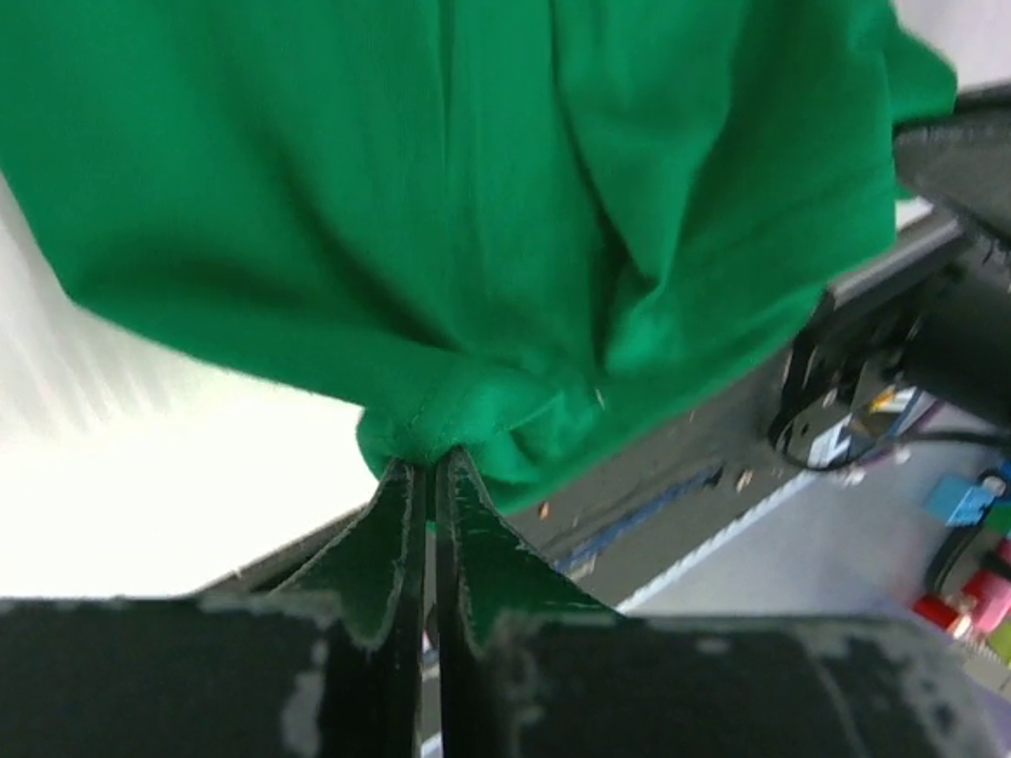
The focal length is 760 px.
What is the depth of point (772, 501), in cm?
39.9
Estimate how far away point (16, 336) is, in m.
0.148
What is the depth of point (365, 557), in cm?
9.0
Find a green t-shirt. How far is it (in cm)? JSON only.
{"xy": [478, 186], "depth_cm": 18.6}
